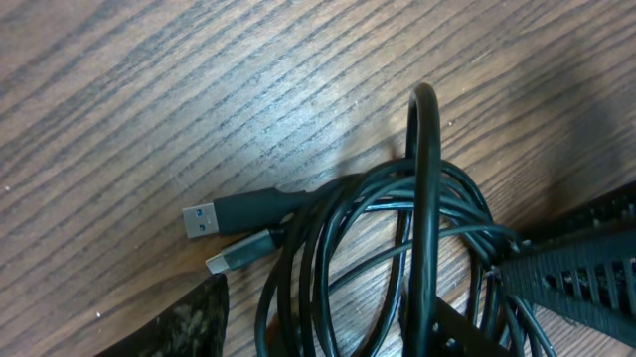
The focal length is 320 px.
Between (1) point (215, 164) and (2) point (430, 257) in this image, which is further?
(1) point (215, 164)

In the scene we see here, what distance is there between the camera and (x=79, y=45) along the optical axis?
125 mm

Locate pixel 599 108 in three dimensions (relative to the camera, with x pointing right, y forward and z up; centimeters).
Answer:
(14.6, 16.6, 3.7)

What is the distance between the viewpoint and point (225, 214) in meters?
0.13

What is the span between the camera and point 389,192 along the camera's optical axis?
0.13 meters

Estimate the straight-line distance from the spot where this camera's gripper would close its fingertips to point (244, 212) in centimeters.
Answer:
4.9

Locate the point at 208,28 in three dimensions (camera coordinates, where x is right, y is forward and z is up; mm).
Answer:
(-46, 134, 63)

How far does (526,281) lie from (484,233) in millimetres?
24

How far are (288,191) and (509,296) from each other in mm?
109

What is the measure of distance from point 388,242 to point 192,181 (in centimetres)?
8.8

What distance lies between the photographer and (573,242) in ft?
0.37

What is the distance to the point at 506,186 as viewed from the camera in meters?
0.16

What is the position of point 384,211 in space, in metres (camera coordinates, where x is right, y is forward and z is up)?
(0.029, 0.145, -0.015)

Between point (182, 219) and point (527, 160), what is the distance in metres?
0.16

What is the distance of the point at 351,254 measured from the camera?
5.57 inches

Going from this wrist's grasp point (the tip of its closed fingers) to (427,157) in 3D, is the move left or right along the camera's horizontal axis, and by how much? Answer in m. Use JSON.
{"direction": "right", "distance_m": 0.026}

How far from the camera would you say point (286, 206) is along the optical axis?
13.3 cm

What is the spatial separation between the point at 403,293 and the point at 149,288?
0.11 m

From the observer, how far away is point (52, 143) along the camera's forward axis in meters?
0.12

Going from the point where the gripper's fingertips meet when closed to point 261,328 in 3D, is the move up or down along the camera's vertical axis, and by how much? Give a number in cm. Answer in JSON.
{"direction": "down", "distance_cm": 2.6}

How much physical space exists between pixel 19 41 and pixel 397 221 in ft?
0.55

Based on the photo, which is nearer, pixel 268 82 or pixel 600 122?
pixel 268 82

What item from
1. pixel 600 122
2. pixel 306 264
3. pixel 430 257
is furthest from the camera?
pixel 600 122

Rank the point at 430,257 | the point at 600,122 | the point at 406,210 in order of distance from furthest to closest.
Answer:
1. the point at 600,122
2. the point at 406,210
3. the point at 430,257

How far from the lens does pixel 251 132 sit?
135mm

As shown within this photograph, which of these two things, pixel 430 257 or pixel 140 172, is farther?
pixel 140 172

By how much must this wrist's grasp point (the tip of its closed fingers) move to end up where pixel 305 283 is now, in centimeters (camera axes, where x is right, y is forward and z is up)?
(-0.4, 2.8, -0.6)
